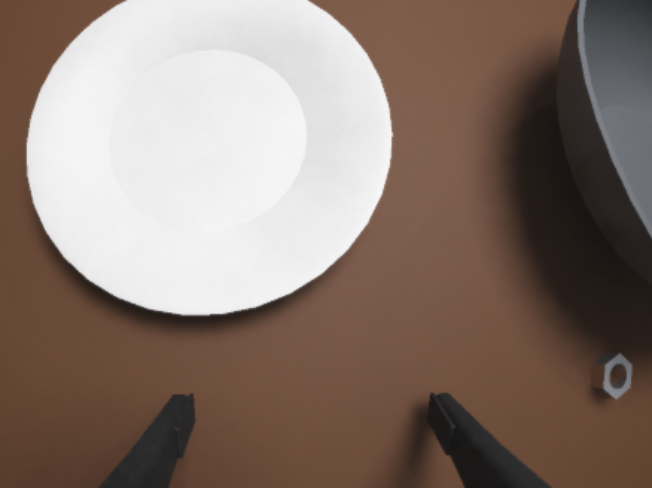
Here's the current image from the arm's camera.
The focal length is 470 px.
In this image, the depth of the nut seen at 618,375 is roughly 19.6 cm.
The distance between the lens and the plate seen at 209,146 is 18.6 cm.
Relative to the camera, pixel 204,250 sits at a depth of 17.4 cm.
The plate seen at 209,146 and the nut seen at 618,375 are 22.0 cm apart.
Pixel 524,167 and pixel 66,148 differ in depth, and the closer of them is pixel 66,148.
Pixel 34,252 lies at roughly 17.1 cm from the camera.
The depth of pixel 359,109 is 18.8 cm.
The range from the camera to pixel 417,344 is 18.8 cm.
